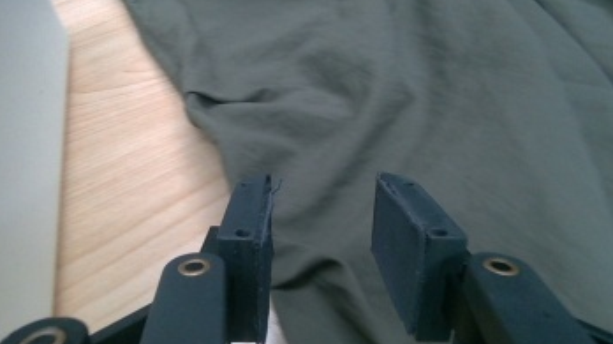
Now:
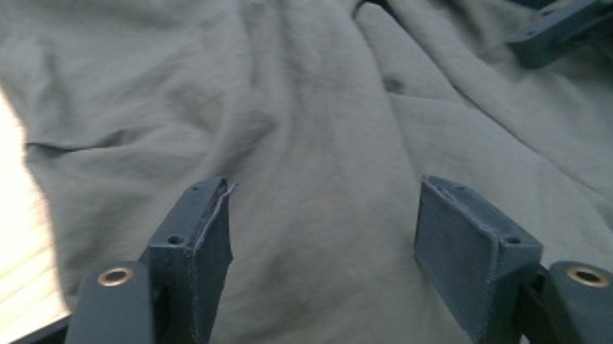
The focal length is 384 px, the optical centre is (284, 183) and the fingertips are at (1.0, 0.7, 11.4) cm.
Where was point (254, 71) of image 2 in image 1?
[395, 44]
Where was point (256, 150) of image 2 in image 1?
[397, 121]
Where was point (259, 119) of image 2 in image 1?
[403, 90]
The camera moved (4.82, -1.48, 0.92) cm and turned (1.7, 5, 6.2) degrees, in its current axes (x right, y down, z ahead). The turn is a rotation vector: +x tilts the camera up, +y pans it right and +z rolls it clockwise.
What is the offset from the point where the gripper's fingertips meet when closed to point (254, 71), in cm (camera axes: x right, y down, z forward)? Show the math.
Match in image 1: (395, 44)
Lens distortion: small
Corrected for the turn = (395, 44) rotated by (-1.7, -5, -6.2) degrees = (344, 50)
Shift in x = 344 − 254 = 90 px
Pixels from centre = 344 − 284 = 60 px
Depth = (focal length × move right − pixels from centre × move ahead) / shift = (384 × 4.82 − 60 × 0.92) / 90 = (1850.88 − 55.2) / 90 = 1795.68 / 90 = 20.0 cm
Right of the camera = (x − centre x) × depth / focal length = (254 − 284) × 20.0 / 384 = -1.6 cm
Down from the camera = (y − centre y) × depth / focal length = (71 − 183) × 20.0 / 384 = -5.8 cm
From the fingertips = (right, down, depth) − fingertips = (-1.6, -5.8, 20.0) − (1.0, 0.7, 11.4) = (-2.6, -6.5, 8.6) cm
Between the fingers? no
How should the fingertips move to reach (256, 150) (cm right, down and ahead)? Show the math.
Match in image 1: (397, 121)
Lens distortion: small
Corrected for the turn = (397, 121) rotated by (-1.7, -5, -6.2) degrees = (355, 124)
Shift in x = 355 − 256 = 99 px
Pixels from centre = 355 − 284 = 71 px
Depth = (focal length × move right − pixels from centre × move ahead) / shift = (384 × 4.82 − 71 × 0.92) / 99 = (1850.88 − 65.32) / 99 = 1785.56 / 99 = 18.0 cm
Right of the camera = (x − centre x) × depth / focal length = (256 − 284) × 18.0 / 384 = -1.3 cm
Down from the camera = (y − centre y) × depth / focal length = (150 − 183) × 18.0 / 384 = -1.5 cm
From the fingertips = (right, down, depth) − fingertips = (-1.3, -1.5, 18.0) − (1.0, 0.7, 11.4) = (-2.3, -2.2, 6.6) cm
Between the fingers? no
